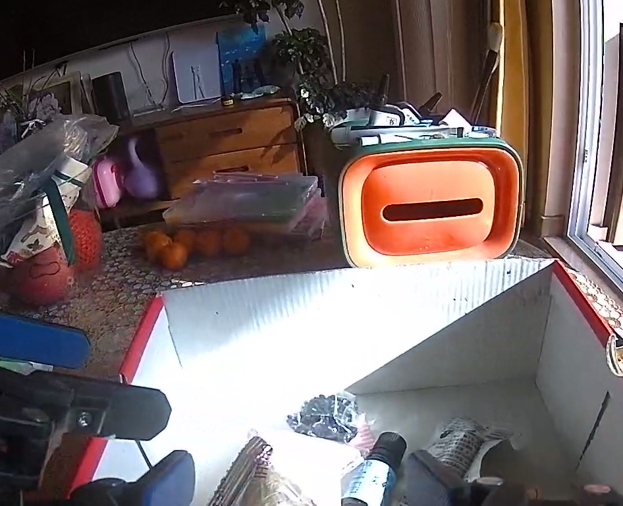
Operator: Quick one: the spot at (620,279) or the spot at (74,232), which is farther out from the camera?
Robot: the spot at (620,279)
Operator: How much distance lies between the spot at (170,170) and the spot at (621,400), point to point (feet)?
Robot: 6 feet
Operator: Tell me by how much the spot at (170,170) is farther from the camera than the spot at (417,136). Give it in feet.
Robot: 4 feet
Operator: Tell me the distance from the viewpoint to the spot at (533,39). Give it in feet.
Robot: 5 feet
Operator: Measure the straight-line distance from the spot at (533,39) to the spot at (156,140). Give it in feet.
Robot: 5 feet
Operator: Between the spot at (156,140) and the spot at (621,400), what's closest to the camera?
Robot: the spot at (621,400)
